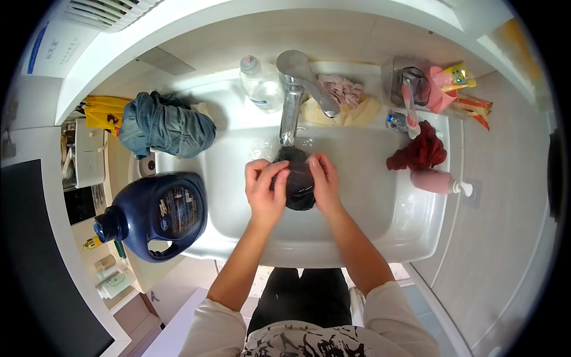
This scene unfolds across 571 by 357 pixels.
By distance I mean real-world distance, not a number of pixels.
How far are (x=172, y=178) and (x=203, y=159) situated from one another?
0.115 m

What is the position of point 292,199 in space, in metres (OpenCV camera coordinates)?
(0.029, 0.058, 0.419)

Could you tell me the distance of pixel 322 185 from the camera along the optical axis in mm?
343

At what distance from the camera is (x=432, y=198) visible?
1.176ft

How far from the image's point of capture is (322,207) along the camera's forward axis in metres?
0.368

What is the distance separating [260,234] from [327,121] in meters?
0.270

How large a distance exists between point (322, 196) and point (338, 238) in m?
0.113

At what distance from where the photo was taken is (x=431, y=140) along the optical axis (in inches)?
11.69

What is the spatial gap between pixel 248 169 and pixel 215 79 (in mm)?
230

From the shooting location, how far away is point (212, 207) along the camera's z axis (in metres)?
0.478

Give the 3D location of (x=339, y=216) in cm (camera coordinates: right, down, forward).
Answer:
(12.5, 8.8, 36.6)

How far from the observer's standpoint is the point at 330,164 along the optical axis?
36.3 cm

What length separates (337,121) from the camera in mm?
367

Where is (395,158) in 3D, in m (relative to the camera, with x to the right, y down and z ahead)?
(0.278, -0.039, 0.378)

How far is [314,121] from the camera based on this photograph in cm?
36.8

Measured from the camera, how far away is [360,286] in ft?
1.130
